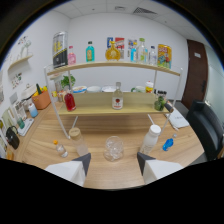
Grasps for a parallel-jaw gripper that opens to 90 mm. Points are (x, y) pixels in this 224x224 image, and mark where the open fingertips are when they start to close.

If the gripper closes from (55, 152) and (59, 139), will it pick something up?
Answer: Yes

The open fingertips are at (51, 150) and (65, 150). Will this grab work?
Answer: No

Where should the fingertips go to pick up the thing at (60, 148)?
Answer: [[51, 146], [65, 146]]

